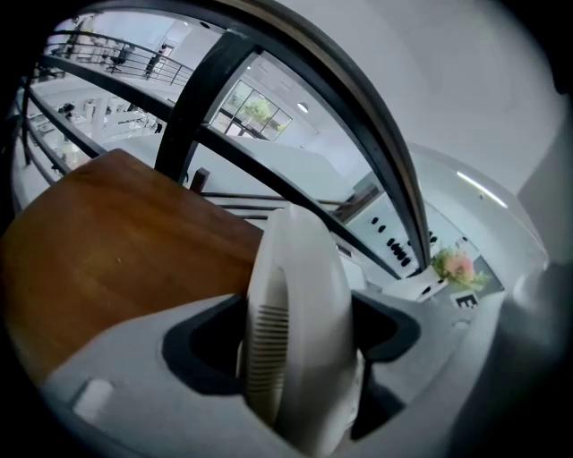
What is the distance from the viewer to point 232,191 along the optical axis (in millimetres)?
1675

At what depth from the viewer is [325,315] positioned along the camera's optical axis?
7.3 cm

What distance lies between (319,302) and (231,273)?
0.14 meters

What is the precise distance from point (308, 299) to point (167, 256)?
0.16m

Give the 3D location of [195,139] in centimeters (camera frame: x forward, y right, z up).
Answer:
(20.2, -18.3, 17.2)

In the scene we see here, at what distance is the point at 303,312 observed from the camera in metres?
0.07

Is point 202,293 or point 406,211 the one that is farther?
point 406,211

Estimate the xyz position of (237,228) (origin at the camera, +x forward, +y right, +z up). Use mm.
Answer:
(241, -97, 0)

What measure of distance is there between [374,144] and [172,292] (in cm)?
42.5

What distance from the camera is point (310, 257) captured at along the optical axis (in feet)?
0.30

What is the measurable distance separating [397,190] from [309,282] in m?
0.42

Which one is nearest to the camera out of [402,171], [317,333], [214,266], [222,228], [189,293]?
[317,333]

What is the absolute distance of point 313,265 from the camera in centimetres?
9.0

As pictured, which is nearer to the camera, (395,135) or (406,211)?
(395,135)

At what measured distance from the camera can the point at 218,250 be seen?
0.592ft

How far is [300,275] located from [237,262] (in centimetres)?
13.8

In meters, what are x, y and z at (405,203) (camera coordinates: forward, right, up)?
(0.362, 0.376, 0.083)

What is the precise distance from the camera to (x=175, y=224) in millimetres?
152

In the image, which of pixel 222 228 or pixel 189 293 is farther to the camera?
pixel 222 228

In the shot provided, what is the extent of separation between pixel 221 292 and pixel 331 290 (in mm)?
133

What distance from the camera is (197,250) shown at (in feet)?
0.51

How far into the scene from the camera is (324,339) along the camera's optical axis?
2.55 inches

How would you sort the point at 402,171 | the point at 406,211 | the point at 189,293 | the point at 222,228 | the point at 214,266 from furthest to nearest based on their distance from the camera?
the point at 406,211 > the point at 402,171 > the point at 222,228 > the point at 214,266 > the point at 189,293
